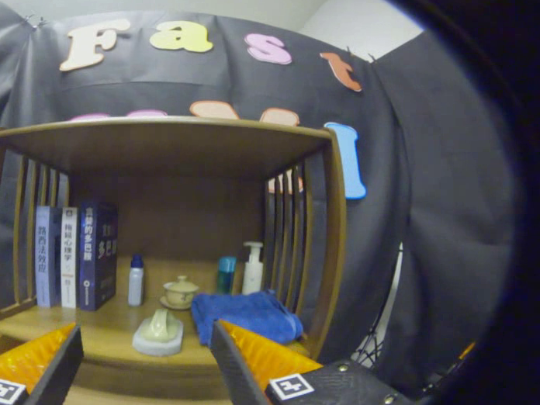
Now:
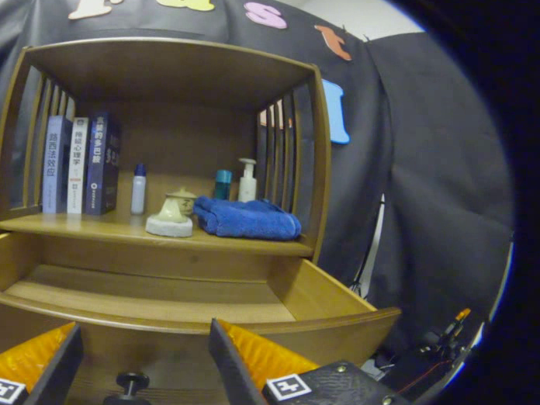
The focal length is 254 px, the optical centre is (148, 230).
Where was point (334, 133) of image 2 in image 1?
[349, 188]
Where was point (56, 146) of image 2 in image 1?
[45, 240]
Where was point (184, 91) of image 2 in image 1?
[182, 166]
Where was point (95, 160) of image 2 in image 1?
[86, 257]
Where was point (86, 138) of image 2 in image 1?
[76, 232]
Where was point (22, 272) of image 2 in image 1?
hidden
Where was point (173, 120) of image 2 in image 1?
[174, 197]
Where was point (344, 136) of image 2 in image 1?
[360, 189]
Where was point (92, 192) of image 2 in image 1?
[85, 289]
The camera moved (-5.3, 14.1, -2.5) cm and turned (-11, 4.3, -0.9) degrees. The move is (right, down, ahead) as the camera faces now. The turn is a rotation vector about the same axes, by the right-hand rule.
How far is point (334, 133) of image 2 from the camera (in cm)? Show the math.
Same point in image 1: (349, 188)
Lens distortion: too large to triangulate
Depth ≈ 71.6 cm
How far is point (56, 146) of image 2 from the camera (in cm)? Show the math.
Same point in image 1: (45, 240)
Lens distortion: too large to triangulate
Depth ≈ 53.2 cm
